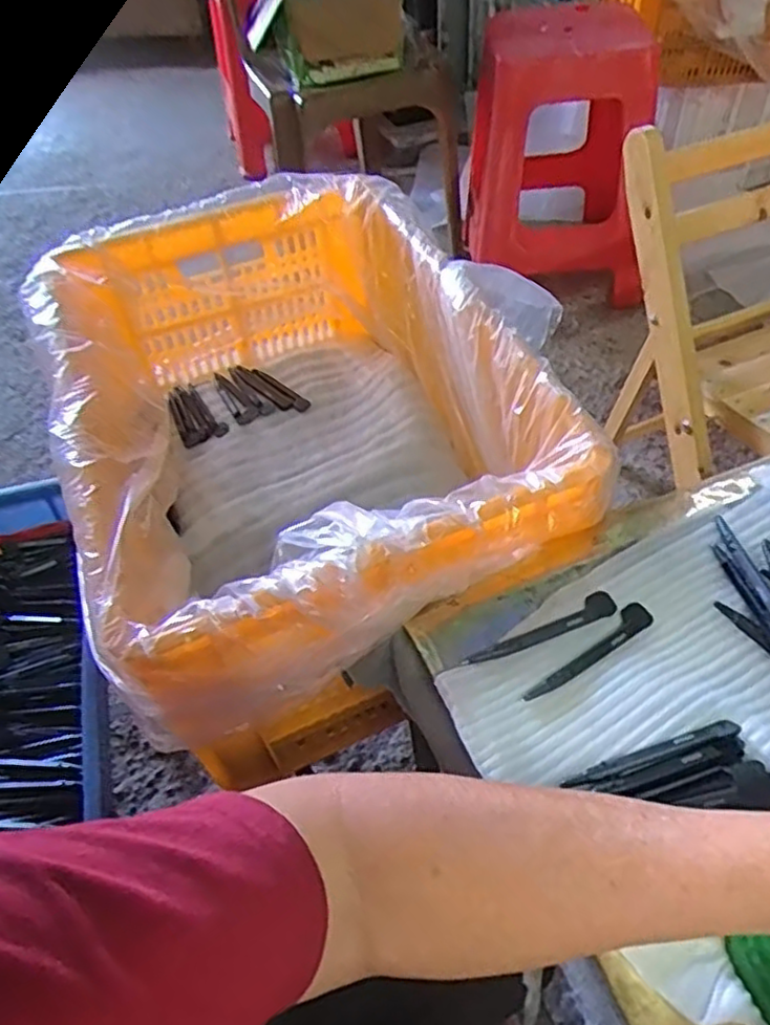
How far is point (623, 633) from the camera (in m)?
0.42
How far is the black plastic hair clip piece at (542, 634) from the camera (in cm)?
43.5
